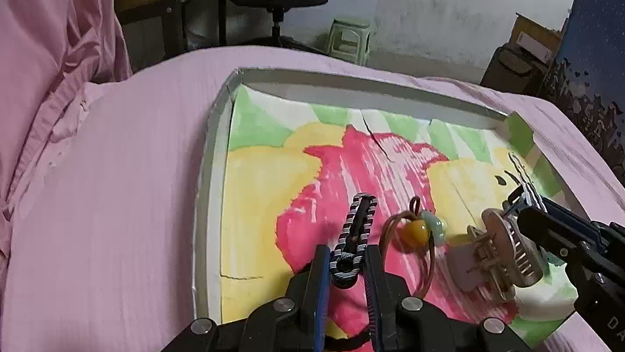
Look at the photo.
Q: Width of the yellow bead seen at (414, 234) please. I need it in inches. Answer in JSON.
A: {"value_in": 0.7}
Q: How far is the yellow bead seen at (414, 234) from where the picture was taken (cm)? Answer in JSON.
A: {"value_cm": 15.8}
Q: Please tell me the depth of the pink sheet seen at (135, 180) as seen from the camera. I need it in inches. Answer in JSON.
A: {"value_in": 5.7}
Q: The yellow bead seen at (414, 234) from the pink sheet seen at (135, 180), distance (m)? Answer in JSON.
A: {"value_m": 0.190}
